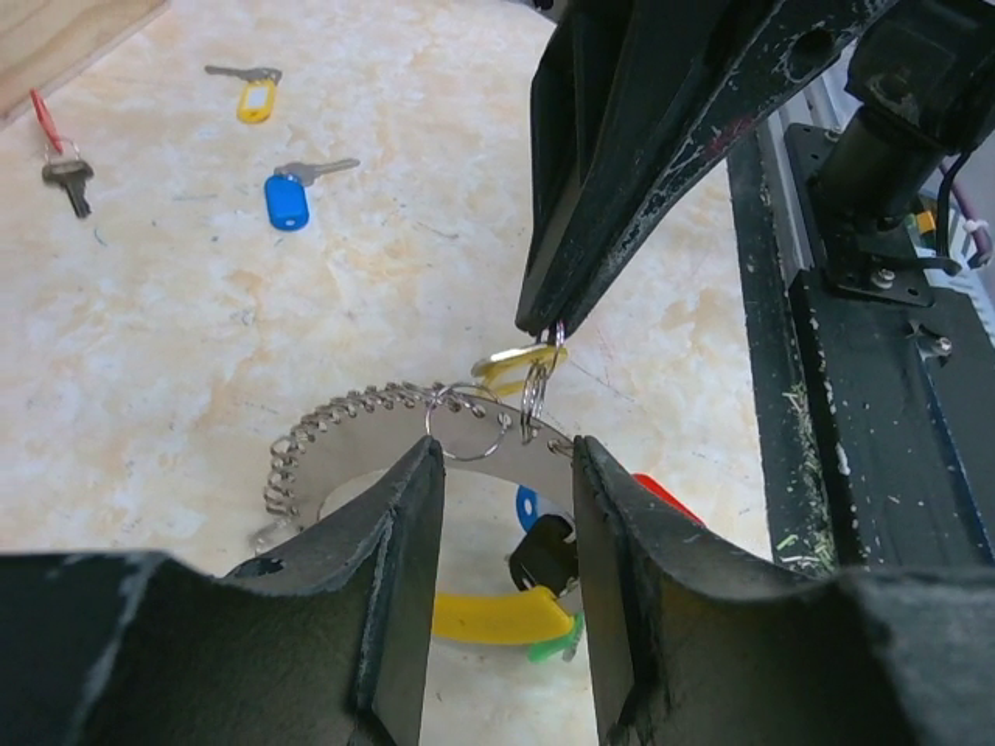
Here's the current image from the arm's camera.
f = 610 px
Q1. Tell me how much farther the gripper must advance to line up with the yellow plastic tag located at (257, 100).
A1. 33.1 cm.

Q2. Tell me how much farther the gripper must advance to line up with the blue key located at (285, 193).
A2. 22.7 cm.

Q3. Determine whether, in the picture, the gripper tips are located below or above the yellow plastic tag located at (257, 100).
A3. Below.

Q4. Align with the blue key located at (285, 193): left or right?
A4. Left.

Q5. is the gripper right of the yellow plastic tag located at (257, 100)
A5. Yep.

